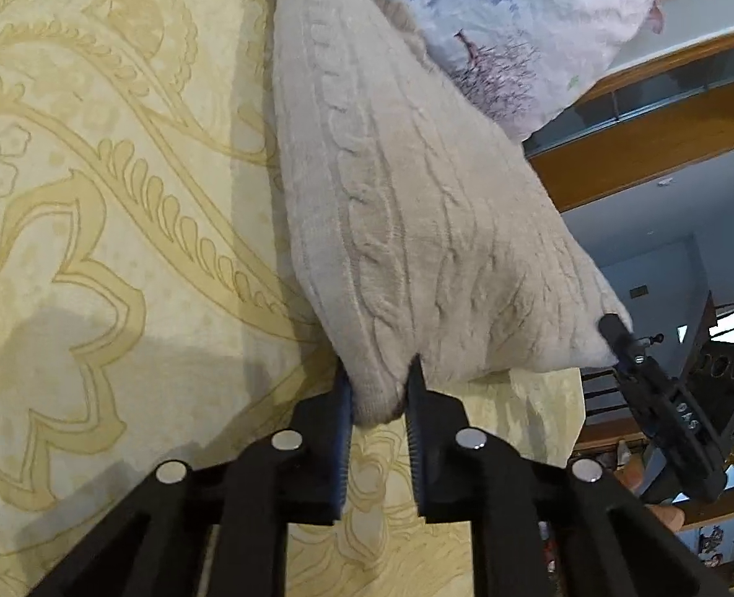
From the yellow patterned bedspread at 72,180 to point 340,317 it is 9cm.
The distance separating point 459,588 and point 298,69 is roughly 27cm.
The distance between the lens and the yellow patterned bedspread at 72,180 is 8cm.
